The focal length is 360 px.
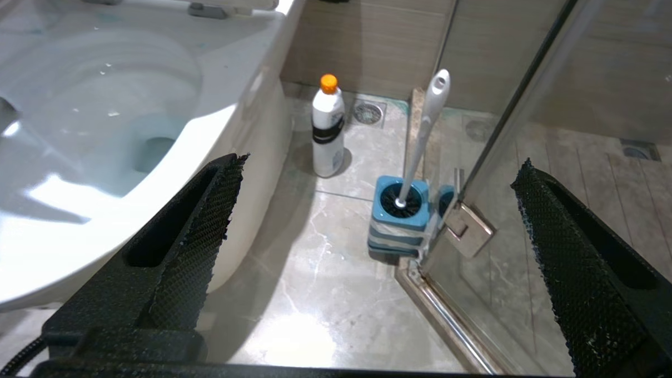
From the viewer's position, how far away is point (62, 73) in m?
0.55

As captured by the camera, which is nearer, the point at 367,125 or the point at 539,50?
the point at 539,50

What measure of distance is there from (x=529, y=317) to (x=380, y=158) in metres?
0.55

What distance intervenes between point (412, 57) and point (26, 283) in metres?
0.89

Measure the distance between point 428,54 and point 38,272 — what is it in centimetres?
88.2

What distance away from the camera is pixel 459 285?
557 mm

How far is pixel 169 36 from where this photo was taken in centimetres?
52.4

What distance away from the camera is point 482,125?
0.40 metres

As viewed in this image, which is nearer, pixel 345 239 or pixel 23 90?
pixel 23 90

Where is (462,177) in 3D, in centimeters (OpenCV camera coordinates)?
(16.0, -1.5, 44.9)

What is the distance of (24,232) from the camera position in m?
0.47

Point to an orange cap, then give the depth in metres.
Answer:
[329, 83], 0.683 metres

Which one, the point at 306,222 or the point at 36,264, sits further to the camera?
the point at 306,222

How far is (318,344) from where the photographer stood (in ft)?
2.16

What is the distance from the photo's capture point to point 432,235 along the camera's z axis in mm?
594

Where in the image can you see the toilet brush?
(424, 131)

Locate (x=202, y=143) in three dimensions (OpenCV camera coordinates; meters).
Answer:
(-0.153, -0.052, 0.416)

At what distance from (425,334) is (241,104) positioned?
1.717 feet

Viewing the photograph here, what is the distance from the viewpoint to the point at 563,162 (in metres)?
0.31
